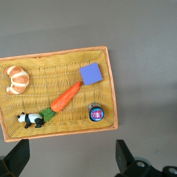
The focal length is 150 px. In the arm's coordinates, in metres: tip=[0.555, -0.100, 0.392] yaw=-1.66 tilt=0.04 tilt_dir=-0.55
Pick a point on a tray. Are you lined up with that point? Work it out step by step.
Tray: pixel (111, 87)
Where the gripper would land: (77, 104)
Error right in the image ≈ 0.114 m
Error up in the image ≈ 0.060 m
Image right, in the arm's axes = (cos(yaw), sin(yaw)) = (cos(-1.66), sin(-1.66)) = (-0.089, -0.996)
Image up, in the arm's axes = (-sin(yaw), cos(yaw)) = (0.996, -0.089)
Move = error right × image right + error up × image up = 0.114 × (-0.089, -0.996) + 0.060 × (0.996, -0.089) = (0.050, -0.119) m
Goal = tip + move = (0.555, -0.100) + (0.050, -0.119) = (0.605, -0.219) m
Length of the move = √(0.050² + (-0.119)²) = 0.129 m
Lined up (within 0.02 m)? 0.129 ≥ 0.02, so no
